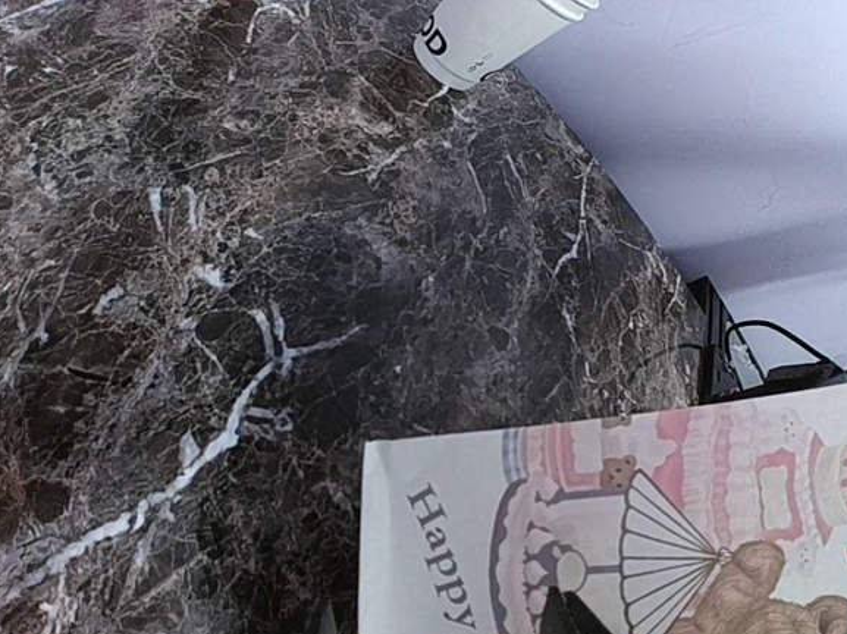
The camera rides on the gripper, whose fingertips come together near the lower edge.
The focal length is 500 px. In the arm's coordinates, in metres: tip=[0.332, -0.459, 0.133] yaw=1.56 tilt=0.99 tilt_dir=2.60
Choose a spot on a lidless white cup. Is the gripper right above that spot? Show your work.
Lidless white cup: at (471, 35)
Going straight down, the gripper lands at: (260, 581)
Offset right in the picture ≈ 0.082 m
Offset up in the picture ≈ 0.335 m
Picture right, in the arm's axes = (cos(yaw), sin(yaw)) = (cos(1.56), sin(1.56)) = (0.011, 1.000)
Picture up, in the arm's axes = (-sin(yaw), cos(yaw)) = (-1.000, 0.011)
Move = offset right × picture right + offset up × picture up = 0.082 × (0.011, 1.000) + 0.335 × (-1.000, 0.011) = (-0.334, 0.086) m
Goal = tip + move = (0.332, -0.459) + (-0.334, 0.086) = (-0.002, -0.373) m
Distance to move = √((-0.334)² + 0.086²) = 0.345 m
Lined up (within 0.02 m)? 0.345 ≥ 0.02, so no
